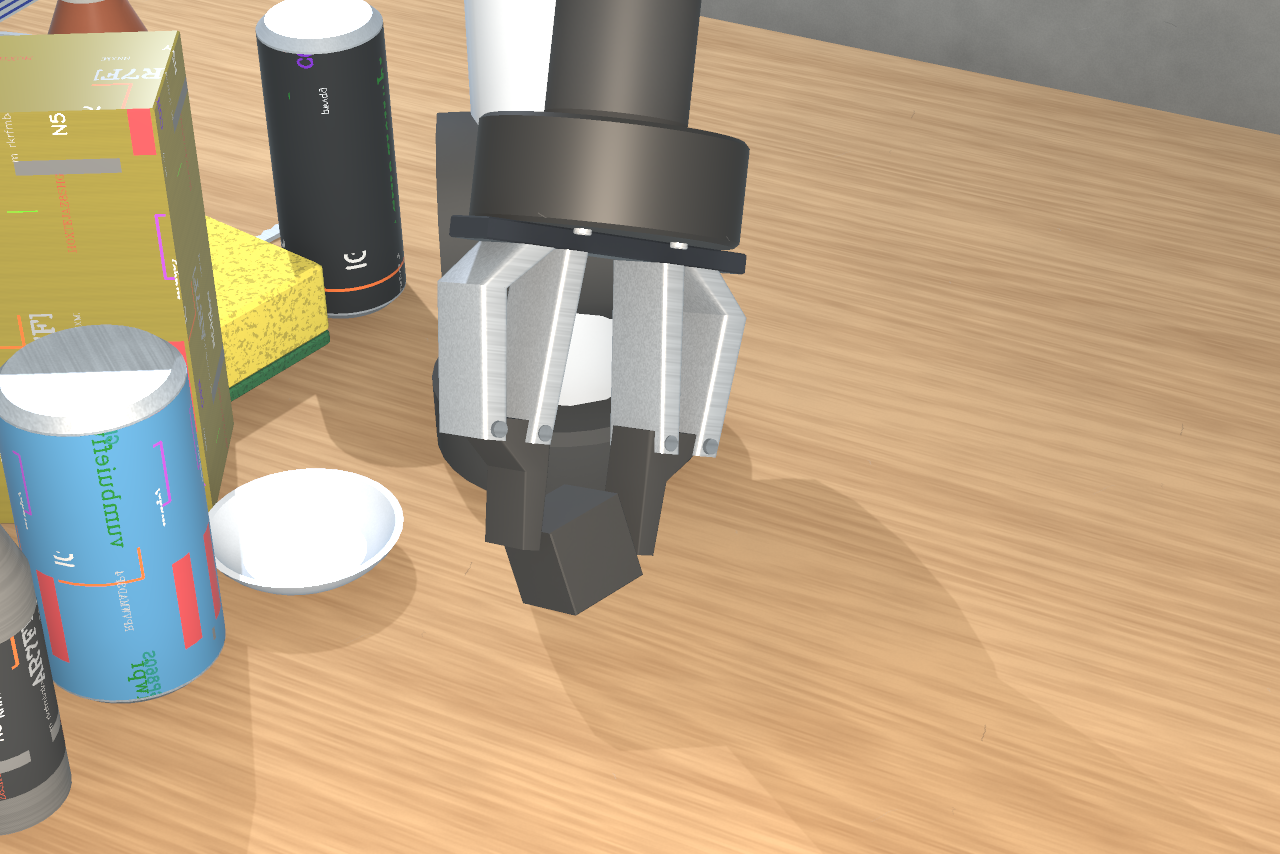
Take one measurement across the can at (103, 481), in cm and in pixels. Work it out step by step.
Real size ≈ 13.4 cm
Endpoints: (81, 326), (136, 702)
Apparent size = sqrt((136 - 81)^2 + (702 - 326)^2) = 380 px
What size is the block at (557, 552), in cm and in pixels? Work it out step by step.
Real size ≈ 3.4 cm
Endpoints: (512, 568), (628, 530)
Apparent size = sqrt((628 - 512)^2 + (568 - 530)^2) = 122 px
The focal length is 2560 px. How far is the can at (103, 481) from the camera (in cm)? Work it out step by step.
Distance = focal length * real size / apparent size = 2560 * 13.4 / 380 = 90.3 cm
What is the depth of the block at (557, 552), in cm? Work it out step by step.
Distance = focal length * real size / apparent size = 2560 * 3.4 / 122 = 71.3 cm
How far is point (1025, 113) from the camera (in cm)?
126.7
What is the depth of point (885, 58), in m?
1.322
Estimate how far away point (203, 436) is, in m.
0.980
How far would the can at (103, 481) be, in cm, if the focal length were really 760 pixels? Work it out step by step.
Distance = focal length * real size / apparent size = 760 * 13.4 / 380 = 26.8 cm
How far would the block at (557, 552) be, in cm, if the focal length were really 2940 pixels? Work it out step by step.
Distance = focal length * real size / apparent size = 2940 * 3.4 / 122 = 81.9 cm
